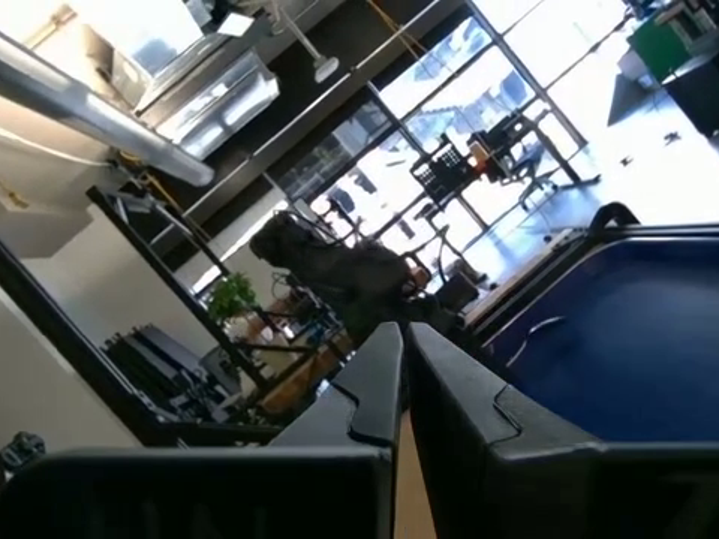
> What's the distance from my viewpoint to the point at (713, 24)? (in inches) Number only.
127
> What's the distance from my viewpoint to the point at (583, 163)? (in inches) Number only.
175
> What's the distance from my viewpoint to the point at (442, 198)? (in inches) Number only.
177
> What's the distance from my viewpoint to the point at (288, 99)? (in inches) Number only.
179
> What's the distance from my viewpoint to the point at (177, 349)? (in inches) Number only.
149
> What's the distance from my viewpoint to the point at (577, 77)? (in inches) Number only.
180
